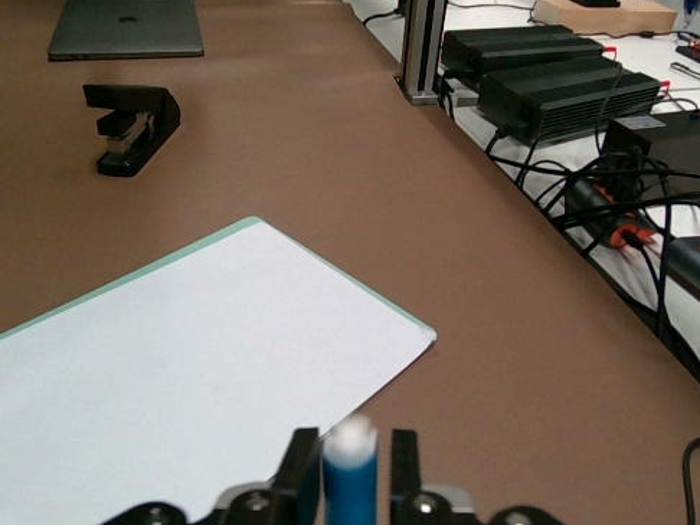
Question: Any idea how far the point at <383, 127> is from the point at <43, 511>? Use mm. Tell me briefly.
Answer: About 541mm apart.

Question: Straight-line distance, the point at <185, 403> to the point at <104, 28>? Use mm. Tell me briefly.
Answer: My estimate is 774mm.

Question: Guess how far the point at <383, 127> is from the lens. Use mm. Tell me briefly.
Answer: It's roughly 704mm from the lens.

